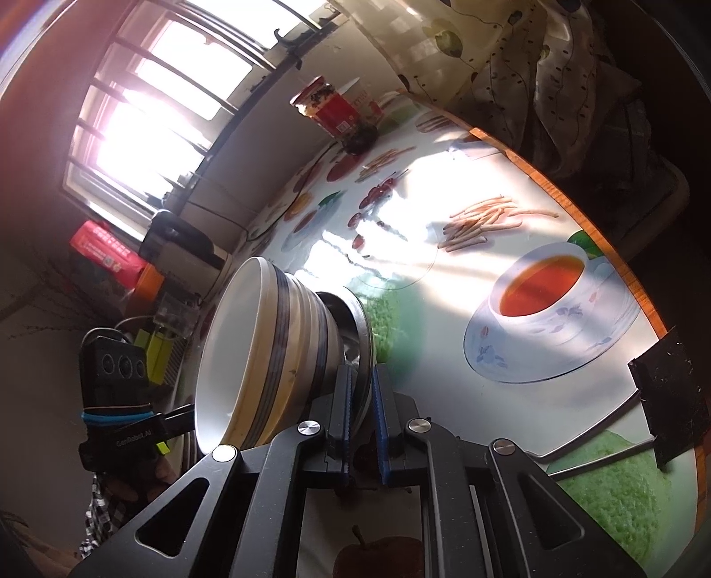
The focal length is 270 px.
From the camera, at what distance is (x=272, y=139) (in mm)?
563

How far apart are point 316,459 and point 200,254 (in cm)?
64.8

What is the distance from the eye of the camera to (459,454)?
6.2cm

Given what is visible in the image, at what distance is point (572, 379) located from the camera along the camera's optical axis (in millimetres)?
86

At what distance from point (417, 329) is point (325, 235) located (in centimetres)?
19.1

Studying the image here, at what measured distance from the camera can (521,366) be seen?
107 mm

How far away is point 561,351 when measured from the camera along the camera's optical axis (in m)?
0.095

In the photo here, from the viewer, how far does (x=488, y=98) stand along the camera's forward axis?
1.029 ft

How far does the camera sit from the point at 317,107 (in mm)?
317

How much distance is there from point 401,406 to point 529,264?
102mm

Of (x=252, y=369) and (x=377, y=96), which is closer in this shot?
(x=252, y=369)

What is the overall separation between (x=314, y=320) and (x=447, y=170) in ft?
0.591

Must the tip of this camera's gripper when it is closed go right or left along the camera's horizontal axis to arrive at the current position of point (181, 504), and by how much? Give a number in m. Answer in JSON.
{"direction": "left", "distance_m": 0.045}

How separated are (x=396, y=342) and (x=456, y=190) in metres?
0.125

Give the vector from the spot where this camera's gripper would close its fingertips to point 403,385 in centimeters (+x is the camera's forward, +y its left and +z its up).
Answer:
(2.1, -2.7, -1.2)

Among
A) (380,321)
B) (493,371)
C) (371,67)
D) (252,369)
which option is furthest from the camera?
(371,67)

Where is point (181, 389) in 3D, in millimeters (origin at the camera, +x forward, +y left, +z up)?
(507, 393, -200)

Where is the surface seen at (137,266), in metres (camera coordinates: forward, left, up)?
(0.686, 0.721, 0.116)

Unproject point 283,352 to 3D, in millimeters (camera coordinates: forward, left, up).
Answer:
(102, 28, -20)

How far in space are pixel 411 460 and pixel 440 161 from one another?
242mm

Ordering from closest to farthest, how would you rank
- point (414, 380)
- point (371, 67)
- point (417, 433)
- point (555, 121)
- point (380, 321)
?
point (417, 433), point (414, 380), point (380, 321), point (555, 121), point (371, 67)

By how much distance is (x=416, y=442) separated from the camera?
0.071 m

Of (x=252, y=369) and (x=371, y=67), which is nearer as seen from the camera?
(x=252, y=369)

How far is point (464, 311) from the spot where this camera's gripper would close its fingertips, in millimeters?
69

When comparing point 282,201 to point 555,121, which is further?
point 282,201

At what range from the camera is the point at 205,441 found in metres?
0.121

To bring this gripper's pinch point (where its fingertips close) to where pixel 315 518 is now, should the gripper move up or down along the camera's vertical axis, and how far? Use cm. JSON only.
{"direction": "down", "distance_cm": 10.9}
